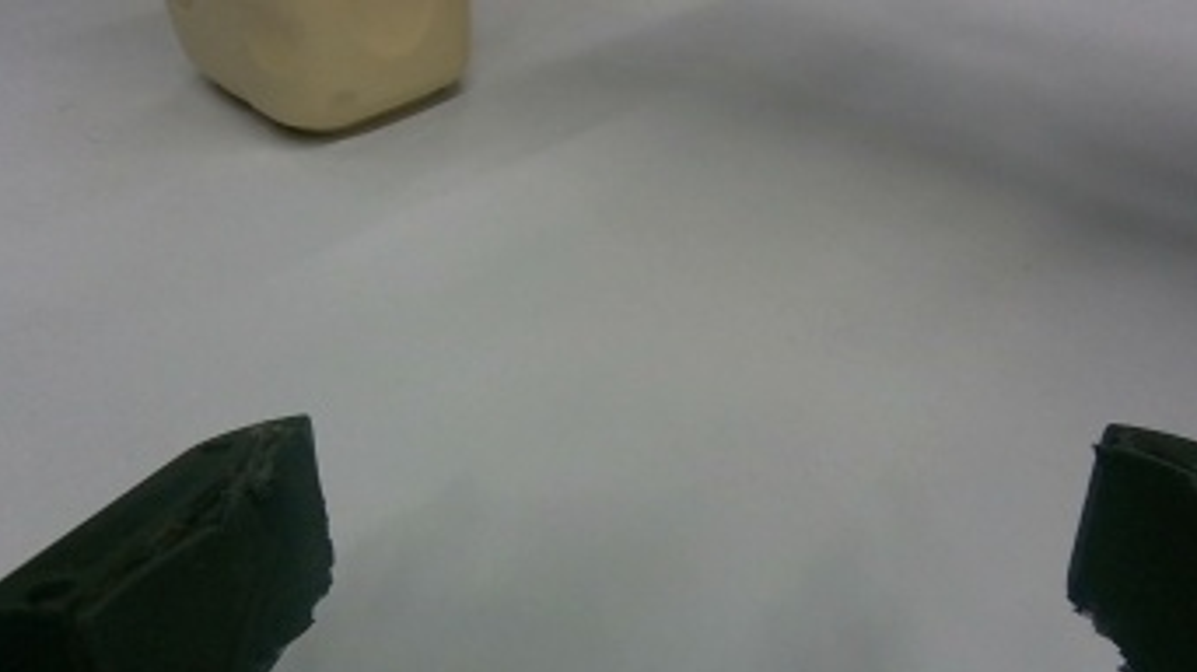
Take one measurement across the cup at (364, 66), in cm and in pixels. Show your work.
True size ≈ 9.2 cm
Edges: (194, 66), (467, 66)
Size in the image = 467 − 194 = 273 px
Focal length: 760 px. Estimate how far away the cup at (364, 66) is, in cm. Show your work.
Depth = focal length × true size ÷ size in the image = 760 × 9.2 ÷ 273 = 25.6 cm
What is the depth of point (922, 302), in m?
0.232
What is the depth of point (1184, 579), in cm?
7.3
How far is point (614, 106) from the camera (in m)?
0.292
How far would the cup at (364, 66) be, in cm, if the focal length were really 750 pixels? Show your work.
Depth = focal length × true size ÷ size in the image = 750 × 9.2 ÷ 273 = 25.3 cm
